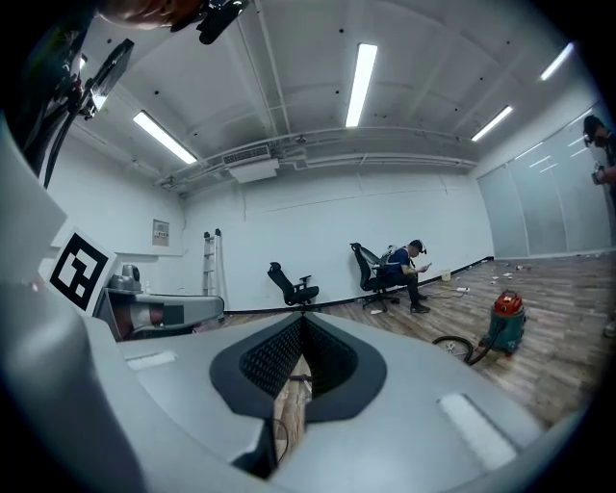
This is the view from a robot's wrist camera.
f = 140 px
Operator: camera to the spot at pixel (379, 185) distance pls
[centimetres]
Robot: 296.1 centimetres
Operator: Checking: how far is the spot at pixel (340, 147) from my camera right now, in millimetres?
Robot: 2879 millimetres
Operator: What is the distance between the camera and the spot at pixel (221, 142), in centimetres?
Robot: 234.8 centimetres
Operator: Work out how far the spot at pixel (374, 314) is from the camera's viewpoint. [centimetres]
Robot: 198.2 centimetres
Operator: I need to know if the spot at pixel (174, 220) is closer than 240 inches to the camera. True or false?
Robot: true
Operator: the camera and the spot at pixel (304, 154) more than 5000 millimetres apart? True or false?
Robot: false
